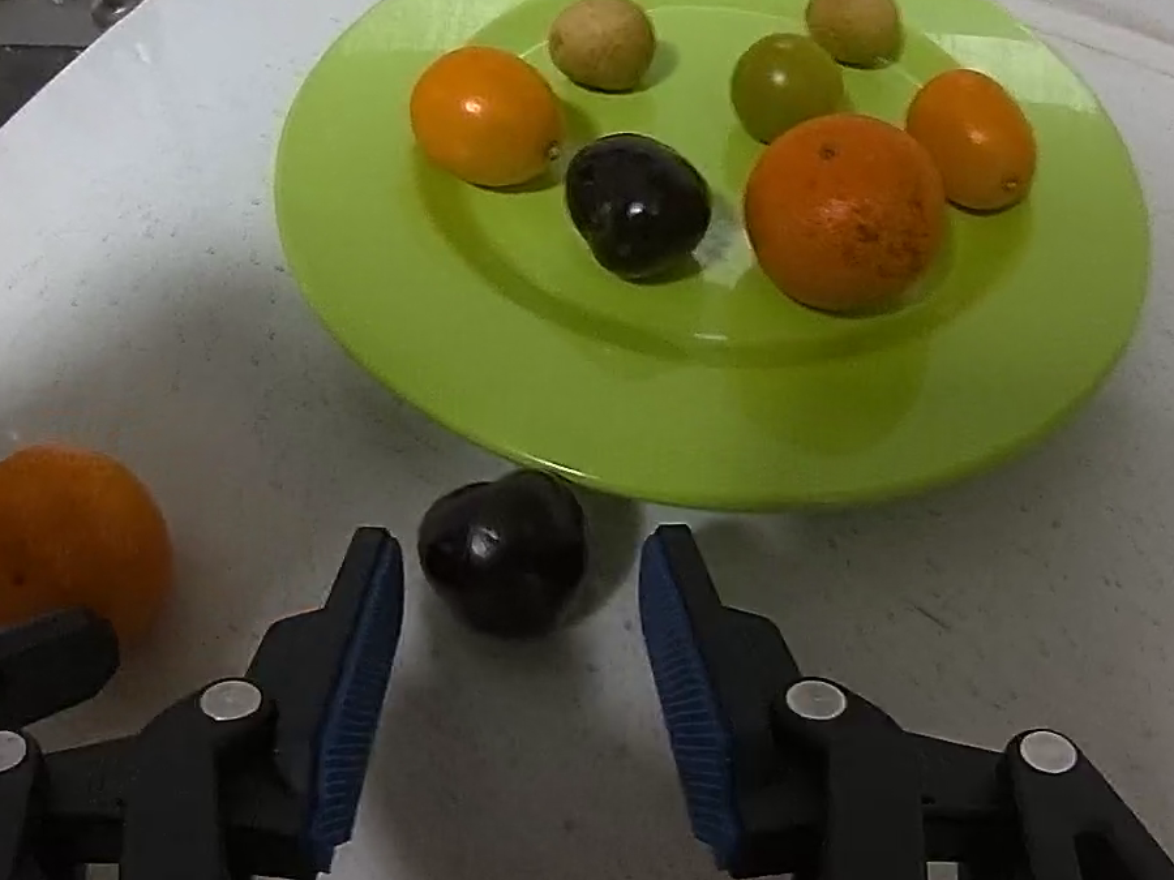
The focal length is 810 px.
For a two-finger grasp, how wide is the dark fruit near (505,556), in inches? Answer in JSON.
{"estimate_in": 1.0}
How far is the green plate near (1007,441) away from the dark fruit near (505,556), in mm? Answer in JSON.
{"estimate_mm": 88}
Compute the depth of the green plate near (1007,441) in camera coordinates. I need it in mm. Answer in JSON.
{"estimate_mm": 120}
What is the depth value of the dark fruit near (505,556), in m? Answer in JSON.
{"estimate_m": 0.113}
